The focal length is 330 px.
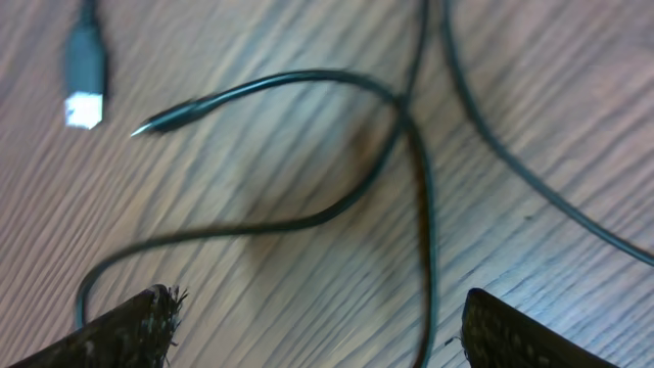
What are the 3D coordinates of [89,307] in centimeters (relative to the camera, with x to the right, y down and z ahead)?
(-12.4, 6.6, 17.4)

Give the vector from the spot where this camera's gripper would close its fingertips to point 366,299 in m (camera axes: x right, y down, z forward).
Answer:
(0.020, 0.020, 0.061)

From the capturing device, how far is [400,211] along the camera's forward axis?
14.6 centimetres

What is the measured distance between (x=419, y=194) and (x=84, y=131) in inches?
6.25

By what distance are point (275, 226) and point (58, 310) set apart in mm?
132

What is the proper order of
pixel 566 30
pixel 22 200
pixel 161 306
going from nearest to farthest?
pixel 161 306, pixel 566 30, pixel 22 200

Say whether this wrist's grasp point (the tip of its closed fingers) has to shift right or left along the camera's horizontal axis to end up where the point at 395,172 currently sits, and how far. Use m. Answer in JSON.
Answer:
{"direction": "right", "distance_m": 0.031}

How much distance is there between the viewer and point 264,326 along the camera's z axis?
0.541 feet

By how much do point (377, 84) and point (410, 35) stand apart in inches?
0.90

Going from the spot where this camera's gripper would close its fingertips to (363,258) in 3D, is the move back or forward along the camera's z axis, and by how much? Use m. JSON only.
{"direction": "forward", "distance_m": 0.058}

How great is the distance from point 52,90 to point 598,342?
0.276 metres

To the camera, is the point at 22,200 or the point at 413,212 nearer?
the point at 413,212

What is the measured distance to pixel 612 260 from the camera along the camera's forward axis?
0.460ft

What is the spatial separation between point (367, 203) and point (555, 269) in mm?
87

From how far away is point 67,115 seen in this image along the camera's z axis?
0.155m

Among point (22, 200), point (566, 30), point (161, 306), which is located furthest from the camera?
point (22, 200)

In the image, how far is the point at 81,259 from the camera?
0.556 ft

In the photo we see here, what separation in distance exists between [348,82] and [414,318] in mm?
112

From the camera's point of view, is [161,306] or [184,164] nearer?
[161,306]

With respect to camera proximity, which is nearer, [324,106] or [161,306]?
[161,306]

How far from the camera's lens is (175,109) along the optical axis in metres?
0.149

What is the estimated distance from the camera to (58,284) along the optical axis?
0.174m

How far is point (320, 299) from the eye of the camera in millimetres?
159

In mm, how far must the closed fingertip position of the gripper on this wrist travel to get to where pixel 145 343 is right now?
45

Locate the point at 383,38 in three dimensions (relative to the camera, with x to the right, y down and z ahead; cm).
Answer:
(2.4, -5.8, 13.4)

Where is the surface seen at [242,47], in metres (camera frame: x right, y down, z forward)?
(-0.035, -0.057, 0.141)

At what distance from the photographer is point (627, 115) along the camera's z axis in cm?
12.9
